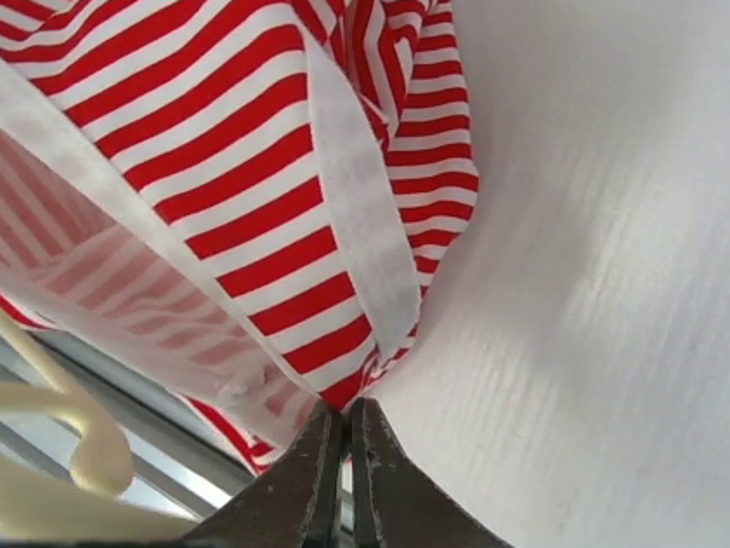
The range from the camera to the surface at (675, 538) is 20.9 centimetres.
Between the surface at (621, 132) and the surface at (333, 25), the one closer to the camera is the surface at (333, 25).
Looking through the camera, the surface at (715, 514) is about 20.4 centimetres away.
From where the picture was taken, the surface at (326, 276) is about 12.9 centimetres away.
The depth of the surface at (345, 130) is 12.8 centimetres.
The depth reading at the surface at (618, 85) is 21.5 centimetres.
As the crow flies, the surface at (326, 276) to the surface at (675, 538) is 15.7 centimetres.
